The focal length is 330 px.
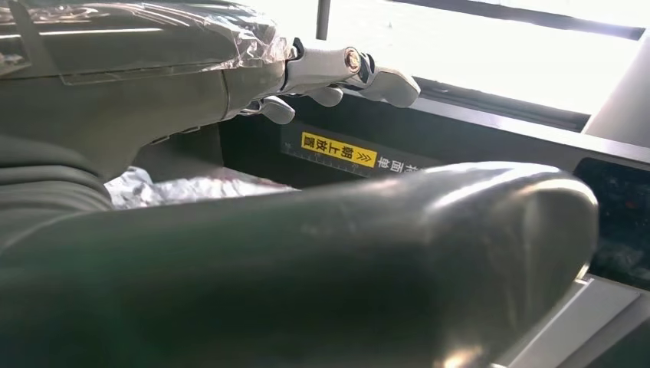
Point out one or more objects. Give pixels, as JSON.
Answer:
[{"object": "crinkled parcel", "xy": [176, 186]}]

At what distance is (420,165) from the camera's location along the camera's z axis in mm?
386
